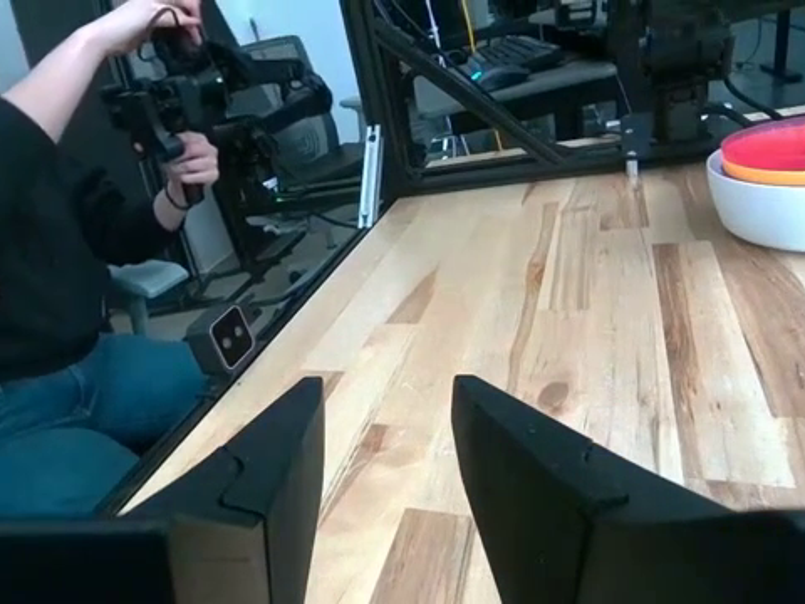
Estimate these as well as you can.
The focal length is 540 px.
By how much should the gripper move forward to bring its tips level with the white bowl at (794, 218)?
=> 29.8cm.
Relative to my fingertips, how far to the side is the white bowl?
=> Right: 31.9cm.
